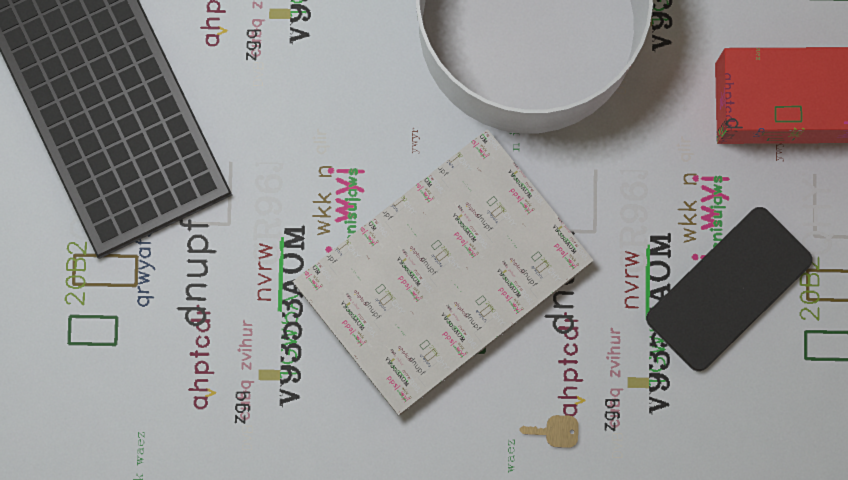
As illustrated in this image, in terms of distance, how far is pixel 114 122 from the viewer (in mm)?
2104

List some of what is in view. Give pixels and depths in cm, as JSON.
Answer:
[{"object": "key", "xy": [557, 431], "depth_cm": 208.1}, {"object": "keyboard", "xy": [109, 116], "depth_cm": 210.2}]

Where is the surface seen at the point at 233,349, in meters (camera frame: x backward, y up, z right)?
(-2.093, -0.096, -0.167)

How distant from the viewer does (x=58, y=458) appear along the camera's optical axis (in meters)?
2.080

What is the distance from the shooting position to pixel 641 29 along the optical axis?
2.053 meters

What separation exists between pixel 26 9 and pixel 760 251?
680 mm

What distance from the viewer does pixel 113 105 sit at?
210.3 cm

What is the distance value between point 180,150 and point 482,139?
265 millimetres

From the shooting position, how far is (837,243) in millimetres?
2106

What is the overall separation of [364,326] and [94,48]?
1.126ft

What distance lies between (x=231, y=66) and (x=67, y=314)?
26.2cm

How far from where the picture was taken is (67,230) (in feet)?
6.909

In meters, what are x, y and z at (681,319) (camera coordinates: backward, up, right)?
(-2.089, -0.069, 0.225)

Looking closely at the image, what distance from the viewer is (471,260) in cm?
208.0

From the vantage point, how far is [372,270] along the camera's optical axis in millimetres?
2079
